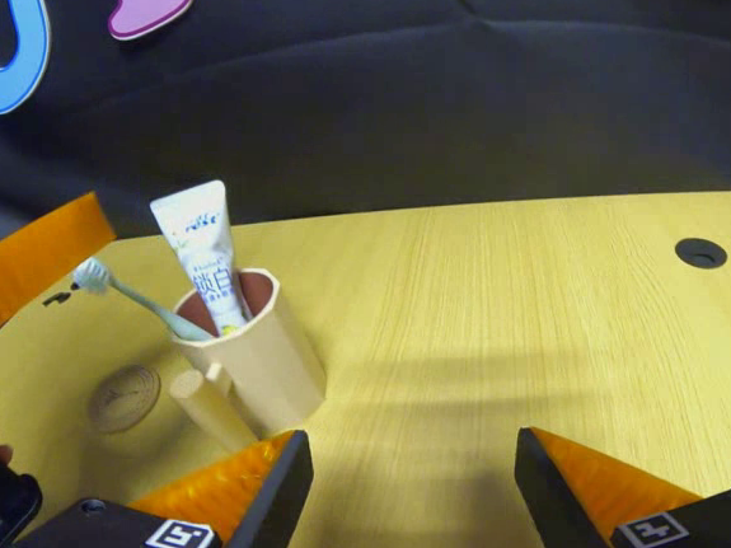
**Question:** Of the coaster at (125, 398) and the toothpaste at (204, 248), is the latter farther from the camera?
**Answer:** No.

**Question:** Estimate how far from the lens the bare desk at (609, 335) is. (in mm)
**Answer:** 242 mm.

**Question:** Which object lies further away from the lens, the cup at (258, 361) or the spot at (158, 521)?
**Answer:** The cup at (258, 361).

